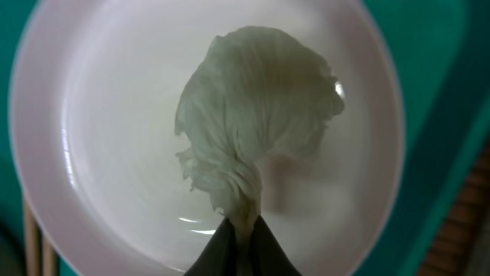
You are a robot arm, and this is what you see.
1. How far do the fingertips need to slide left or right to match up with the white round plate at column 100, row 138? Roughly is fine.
Left by 8 centimetres
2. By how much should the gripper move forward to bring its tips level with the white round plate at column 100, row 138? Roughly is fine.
Roughly 5 centimetres
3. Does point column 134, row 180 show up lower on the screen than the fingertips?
No
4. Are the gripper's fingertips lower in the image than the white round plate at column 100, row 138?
Yes
